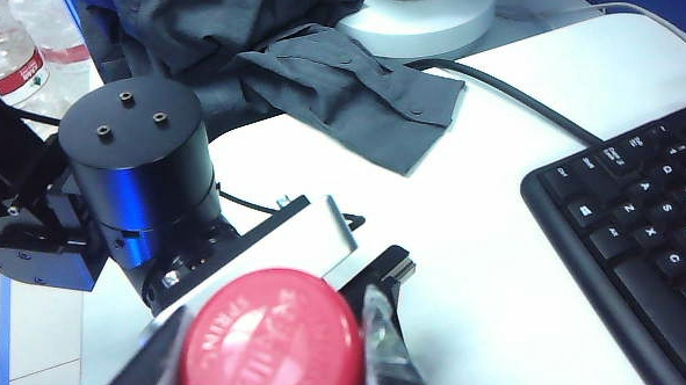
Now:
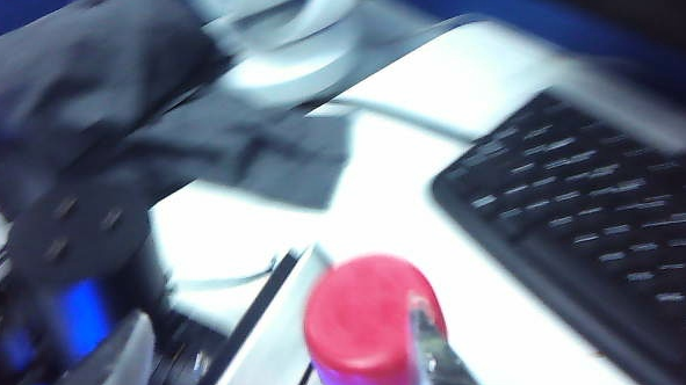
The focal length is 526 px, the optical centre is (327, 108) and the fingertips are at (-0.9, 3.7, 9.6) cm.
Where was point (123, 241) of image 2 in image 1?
[164, 141]
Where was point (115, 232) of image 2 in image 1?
[160, 131]
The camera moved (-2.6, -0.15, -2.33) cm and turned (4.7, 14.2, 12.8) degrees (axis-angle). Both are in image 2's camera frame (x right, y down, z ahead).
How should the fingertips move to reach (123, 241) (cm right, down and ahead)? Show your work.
Same point in image 1: (164, 141)
Lens distortion: small
Corrected for the turn = (164, 141) rotated by (-4.7, -14.2, -12.8) degrees = (22, 247)
Shift in x = 22 - 123 = -101 px
Pixels from centre = 22 - 327 = -305 px
Depth = (focal length · move right - pixels from centre · move ahead) / shift = (526 · (-2.6) - (-305) · (-2.33)) / (-101) = (-1367.6 - 710.65) / (-101) = -2078.25 / (-101) = 20.6 cm
Right of the camera = (x - centre x) · depth / focal length = (123 - 327) · 20.6 / 526 = -8.0 cm
Down from the camera = (y - centre y) · depth / focal length = (241 - 108) · 20.6 / 526 = 5.2 cm
From the fingertips = (right, down, depth) - fingertips = (-8.0, 5.2, 20.6) - (-0.9, 3.7, 9.6) = (-7.1, 1.5, 11.0) cm
Is that point where the fingertips would close? no
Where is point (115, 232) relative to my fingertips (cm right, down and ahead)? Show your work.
Same point in image 1: (160, 131)
Lens distortion: small
Corrected for the turn = (160, 131) rotated by (-4.7, -14.2, -12.8) degrees = (15, 237)
Shift in x = 15 - 115 = -100 px
Pixels from centre = 15 - 327 = -312 px
Depth = (focal length · move right - pixels from centre · move ahead) / shift = (526 · (-2.6) - (-312) · (-2.33)) / (-100) = (-1367.6 - 726.96) / (-100) = -2094.56 / (-100) = 20.9 cm
Right of the camera = (x - centre x) · depth / focal length = (115 - 327) · 20.9 / 526 = -8.4 cm
Down from the camera = (y - centre y) · depth / focal length = (232 - 108) · 20.9 / 526 = 4.9 cm
From the fingertips = (right, down, depth) - fingertips = (-8.4, 4.9, 20.9) - (-0.9, 3.7, 9.6) = (-7.5, 1.2, 11.3) cm
Is that point where the fingertips would close? no
